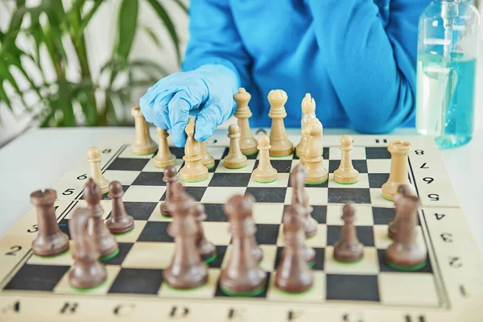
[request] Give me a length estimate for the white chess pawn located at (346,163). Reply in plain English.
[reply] 53 mm.
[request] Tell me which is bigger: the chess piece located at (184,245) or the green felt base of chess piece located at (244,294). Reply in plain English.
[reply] The chess piece.
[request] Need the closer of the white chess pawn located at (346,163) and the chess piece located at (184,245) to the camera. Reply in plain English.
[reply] The chess piece is the nearer one.
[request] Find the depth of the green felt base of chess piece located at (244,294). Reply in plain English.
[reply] 789 mm or so.
